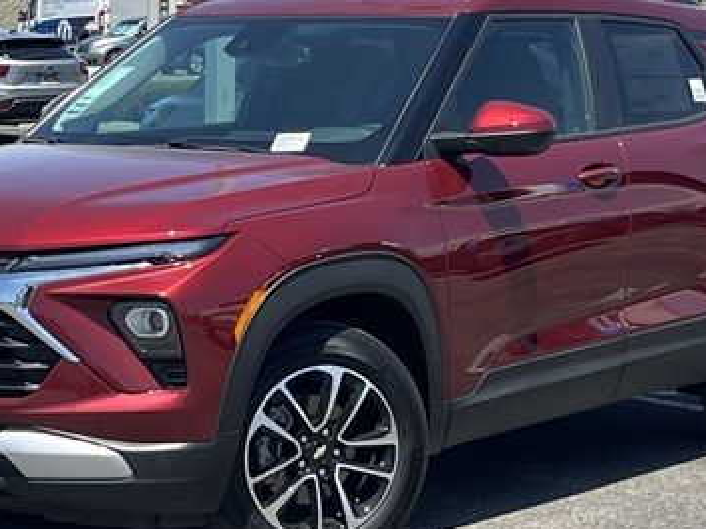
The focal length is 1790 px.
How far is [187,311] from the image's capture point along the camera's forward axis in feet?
16.3

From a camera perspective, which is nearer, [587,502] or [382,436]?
[382,436]

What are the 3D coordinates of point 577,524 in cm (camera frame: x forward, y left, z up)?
(618, -77, -90)

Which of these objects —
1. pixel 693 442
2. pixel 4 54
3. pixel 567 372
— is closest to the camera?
pixel 567 372

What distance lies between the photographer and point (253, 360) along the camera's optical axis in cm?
512

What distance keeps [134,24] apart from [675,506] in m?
36.5

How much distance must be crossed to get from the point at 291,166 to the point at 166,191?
1.72 feet

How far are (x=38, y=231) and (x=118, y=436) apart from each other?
24.4 inches

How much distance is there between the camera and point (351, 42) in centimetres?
626

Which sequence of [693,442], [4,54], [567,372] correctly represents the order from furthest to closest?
[4,54]
[693,442]
[567,372]

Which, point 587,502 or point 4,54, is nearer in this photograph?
point 587,502

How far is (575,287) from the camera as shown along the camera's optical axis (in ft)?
20.5

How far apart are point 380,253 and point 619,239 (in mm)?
1275

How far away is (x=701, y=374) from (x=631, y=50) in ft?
4.22

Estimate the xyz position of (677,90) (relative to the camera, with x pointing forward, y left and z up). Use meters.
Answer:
(7.04, -1.26, 0.68)

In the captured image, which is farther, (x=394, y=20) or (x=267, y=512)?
(x=394, y=20)

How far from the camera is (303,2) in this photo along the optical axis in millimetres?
6590

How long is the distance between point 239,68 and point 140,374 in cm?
176

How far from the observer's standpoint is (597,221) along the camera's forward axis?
20.7 feet

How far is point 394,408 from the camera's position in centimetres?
552

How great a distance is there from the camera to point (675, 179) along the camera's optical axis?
6725 millimetres

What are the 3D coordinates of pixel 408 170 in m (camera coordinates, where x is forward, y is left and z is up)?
(5.72, -0.18, 0.30)

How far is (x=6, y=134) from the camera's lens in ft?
90.8
